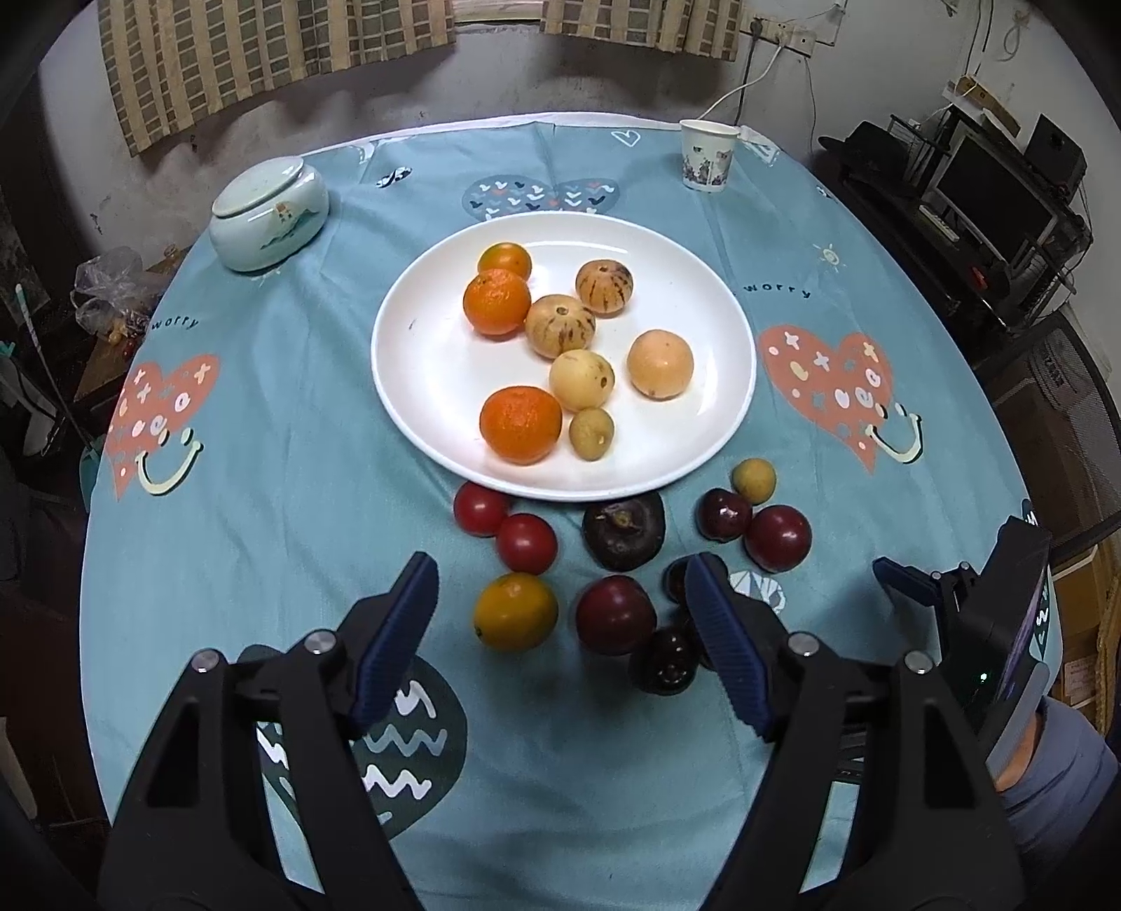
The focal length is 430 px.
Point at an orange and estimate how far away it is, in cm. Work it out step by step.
Pixel: (519, 419)
Opposite edges: (479, 425), (561, 425)
Size in the image = 561 - 479 = 82 px
True size ≈ 4.3 cm
Distance = focal length * true size / size in the image = 430 * 4.3 / 82 = 22.5 cm
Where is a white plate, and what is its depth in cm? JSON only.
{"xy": [438, 371], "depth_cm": 27.5}
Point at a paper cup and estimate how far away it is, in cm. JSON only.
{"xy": [706, 144], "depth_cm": 37.6}
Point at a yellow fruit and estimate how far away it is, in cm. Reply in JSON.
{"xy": [516, 608], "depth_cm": 18.3}
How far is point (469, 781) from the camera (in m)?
0.164
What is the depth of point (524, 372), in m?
0.279
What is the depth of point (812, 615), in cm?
21.6
